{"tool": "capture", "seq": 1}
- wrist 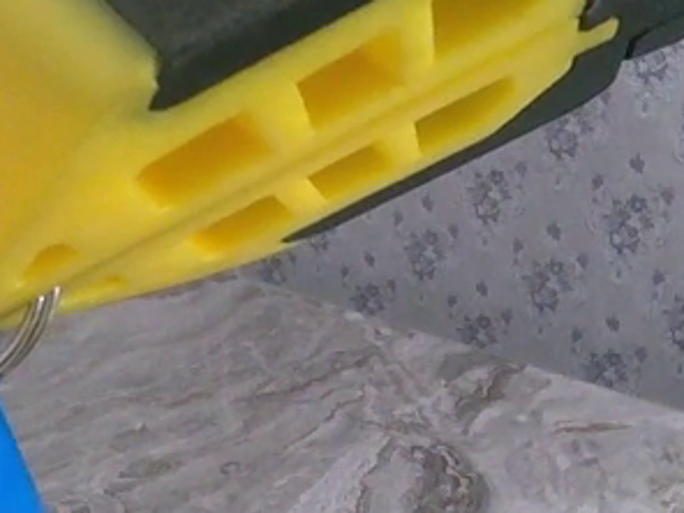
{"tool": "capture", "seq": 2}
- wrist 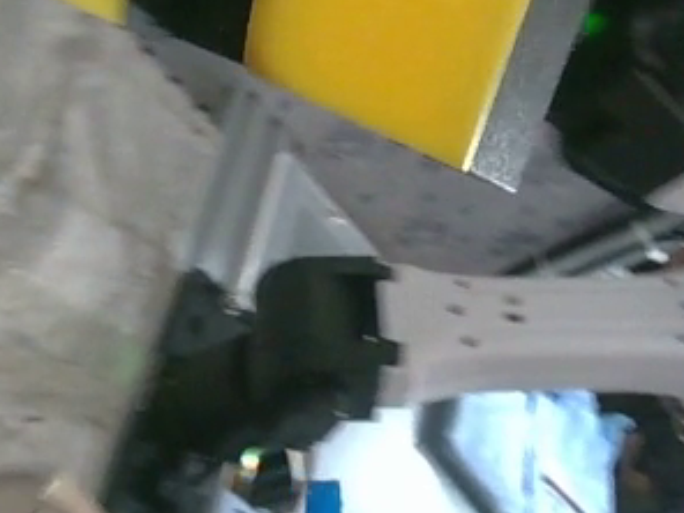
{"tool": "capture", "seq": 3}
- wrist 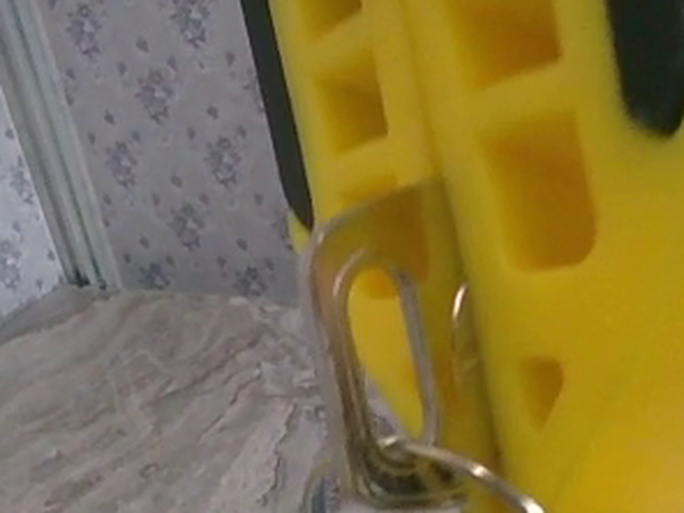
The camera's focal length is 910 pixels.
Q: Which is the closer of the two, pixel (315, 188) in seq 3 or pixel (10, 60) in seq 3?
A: pixel (315, 188) in seq 3
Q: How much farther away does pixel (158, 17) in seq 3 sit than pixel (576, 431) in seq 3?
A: 73.3 centimeters
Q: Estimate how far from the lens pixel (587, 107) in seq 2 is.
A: 28.3 centimeters
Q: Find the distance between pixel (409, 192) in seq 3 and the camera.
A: 7.2 centimeters
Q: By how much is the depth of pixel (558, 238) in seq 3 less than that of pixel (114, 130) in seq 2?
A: 52.3 centimeters
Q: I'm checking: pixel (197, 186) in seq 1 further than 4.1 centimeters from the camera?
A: yes
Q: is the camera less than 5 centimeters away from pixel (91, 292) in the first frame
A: no
